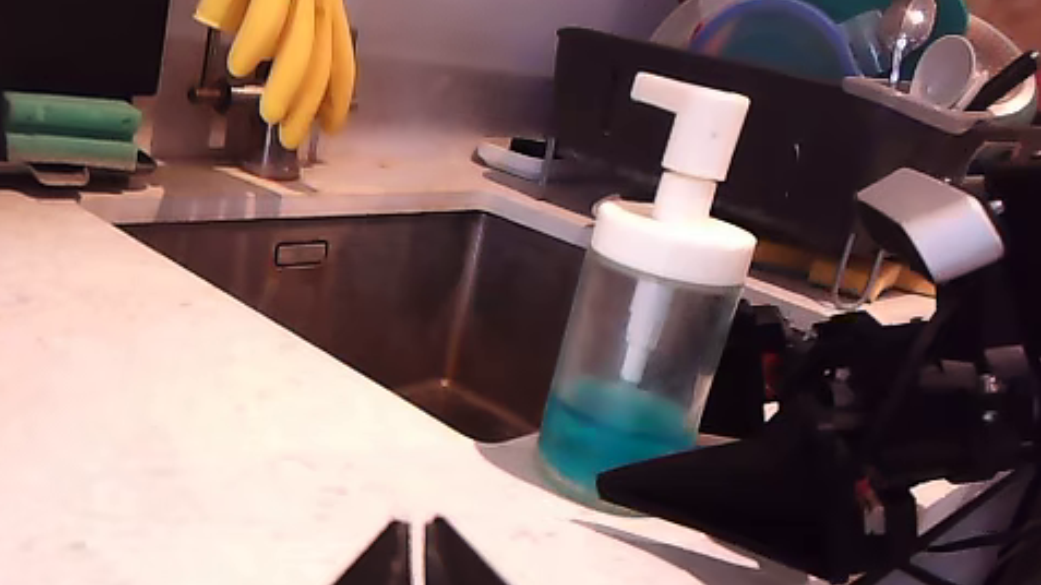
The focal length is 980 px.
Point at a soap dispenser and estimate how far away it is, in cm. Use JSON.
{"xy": [662, 280], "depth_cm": 36.4}
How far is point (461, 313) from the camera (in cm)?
100.0
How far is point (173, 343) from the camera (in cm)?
48.1
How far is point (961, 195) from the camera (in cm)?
34.0
